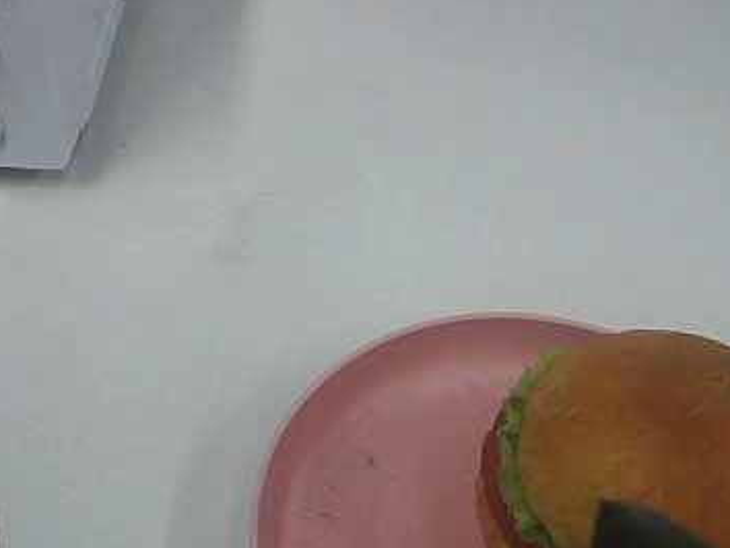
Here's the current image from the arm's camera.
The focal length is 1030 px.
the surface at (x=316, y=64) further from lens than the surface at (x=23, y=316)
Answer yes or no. yes
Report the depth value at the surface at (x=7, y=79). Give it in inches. About 18.9 inches.
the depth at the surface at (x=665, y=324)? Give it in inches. It's 19.4 inches away.
